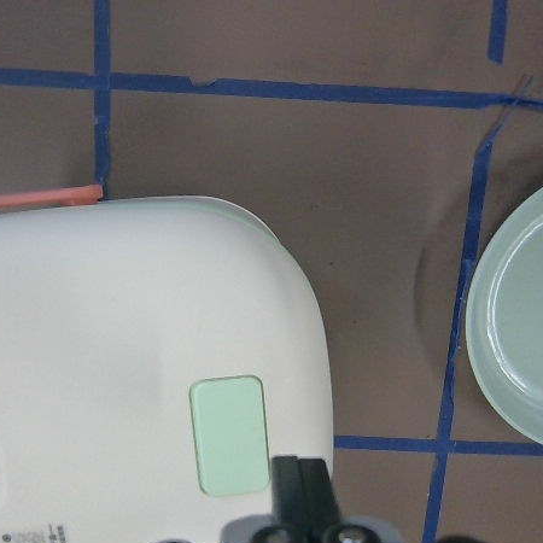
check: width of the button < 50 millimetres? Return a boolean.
True
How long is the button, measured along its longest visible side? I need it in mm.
44 millimetres
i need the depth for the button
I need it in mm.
198 millimetres
